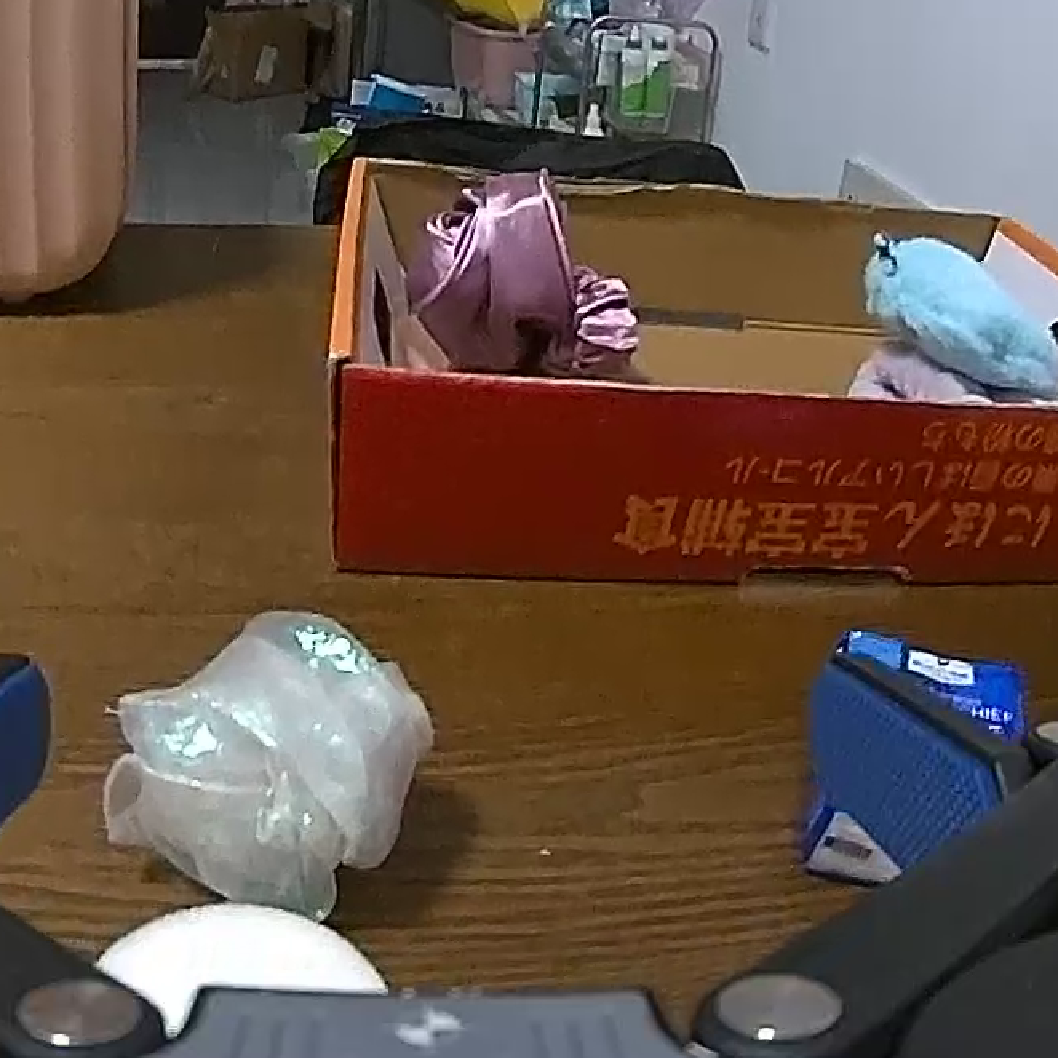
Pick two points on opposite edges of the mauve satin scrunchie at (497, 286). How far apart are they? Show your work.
Actual size ≈ 5.3 cm
Edges: (443, 349), (571, 259)
Apparent size = √((571 − 443)² + (349 − 259)²) = 156 px
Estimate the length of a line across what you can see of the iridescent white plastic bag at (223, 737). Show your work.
Actual size ≈ 6.1 cm
Edges: (120, 700), (401, 803)
Apparent size = √((401 − 120)² + (803 − 700)²) = 299 px
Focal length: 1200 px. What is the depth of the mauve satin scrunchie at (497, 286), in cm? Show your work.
Depth = focal length × actual size / apparent size = 1200 × 5.3 / 156 = 40.8 cm
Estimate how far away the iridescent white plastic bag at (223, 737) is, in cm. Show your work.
Depth = focal length × actual size / apparent size = 1200 × 6.1 / 299 = 24.5 cm
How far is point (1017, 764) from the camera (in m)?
0.095
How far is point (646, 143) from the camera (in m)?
1.344
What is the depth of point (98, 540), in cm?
37.4
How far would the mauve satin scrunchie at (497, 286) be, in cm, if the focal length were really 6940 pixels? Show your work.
Depth = focal length × actual size / apparent size = 6940 × 5.3 / 156 = 235.8 cm
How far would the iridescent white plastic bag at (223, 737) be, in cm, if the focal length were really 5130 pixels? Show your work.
Depth = focal length × actual size / apparent size = 5130 × 6.1 / 299 = 104.7 cm
